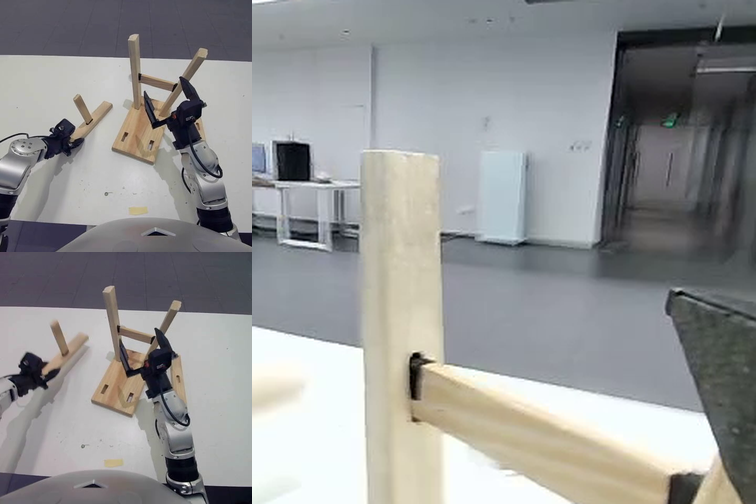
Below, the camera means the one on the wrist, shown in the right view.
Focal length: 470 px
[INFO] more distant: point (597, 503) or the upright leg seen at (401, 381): upright leg seen at (401, 381)
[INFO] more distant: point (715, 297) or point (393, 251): point (393, 251)
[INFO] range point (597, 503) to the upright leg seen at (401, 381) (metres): 0.095
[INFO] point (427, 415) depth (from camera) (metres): 0.207
